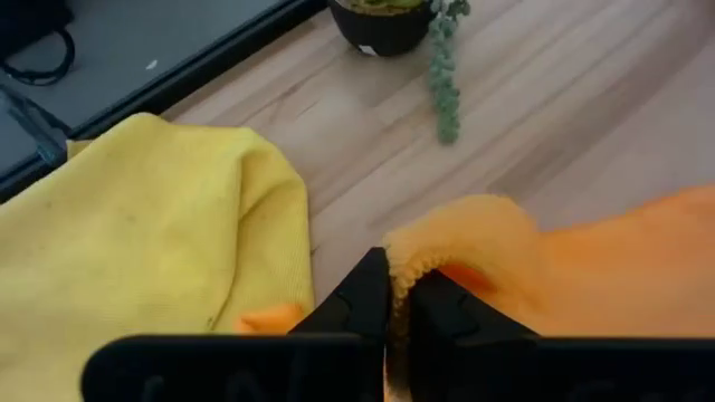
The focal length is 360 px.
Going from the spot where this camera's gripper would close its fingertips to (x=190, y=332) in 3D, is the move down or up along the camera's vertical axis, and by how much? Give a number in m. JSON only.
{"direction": "down", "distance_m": 0.063}

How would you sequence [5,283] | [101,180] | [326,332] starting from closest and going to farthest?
[326,332]
[5,283]
[101,180]

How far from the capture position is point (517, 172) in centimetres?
26.8

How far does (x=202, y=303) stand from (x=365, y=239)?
11.7cm

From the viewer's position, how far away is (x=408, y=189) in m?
0.27

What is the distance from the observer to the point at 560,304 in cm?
21.6

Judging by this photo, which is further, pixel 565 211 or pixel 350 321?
pixel 565 211

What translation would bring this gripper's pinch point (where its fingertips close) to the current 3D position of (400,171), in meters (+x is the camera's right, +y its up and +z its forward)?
(0.021, 0.045, 0.169)

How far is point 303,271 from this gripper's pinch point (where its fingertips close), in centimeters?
15.0

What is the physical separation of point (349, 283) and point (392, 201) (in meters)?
0.19

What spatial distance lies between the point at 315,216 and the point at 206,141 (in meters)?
0.11

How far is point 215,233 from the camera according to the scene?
248 mm

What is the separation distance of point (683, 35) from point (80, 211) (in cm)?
49.9

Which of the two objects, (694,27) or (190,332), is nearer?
(190,332)

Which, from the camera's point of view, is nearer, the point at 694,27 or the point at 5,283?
the point at 5,283

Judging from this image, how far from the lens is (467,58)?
1.039 feet

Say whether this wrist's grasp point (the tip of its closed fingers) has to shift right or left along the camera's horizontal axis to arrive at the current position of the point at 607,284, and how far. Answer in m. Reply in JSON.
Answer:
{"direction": "right", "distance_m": 0.144}

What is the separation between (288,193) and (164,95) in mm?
162

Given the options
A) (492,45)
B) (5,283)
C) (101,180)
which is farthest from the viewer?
(492,45)

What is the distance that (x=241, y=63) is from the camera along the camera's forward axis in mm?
342

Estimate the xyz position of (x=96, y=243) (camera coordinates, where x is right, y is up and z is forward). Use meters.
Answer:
(-0.183, -0.027, 0.248)

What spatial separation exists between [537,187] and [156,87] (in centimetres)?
32.9

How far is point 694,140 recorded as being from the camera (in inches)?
10.40

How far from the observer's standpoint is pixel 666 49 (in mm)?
299

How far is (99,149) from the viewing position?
281 millimetres

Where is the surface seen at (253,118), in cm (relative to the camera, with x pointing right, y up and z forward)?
(-9.3, 7.5, 31.4)

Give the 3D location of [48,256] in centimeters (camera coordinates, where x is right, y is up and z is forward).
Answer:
(-20.9, -3.4, 23.9)
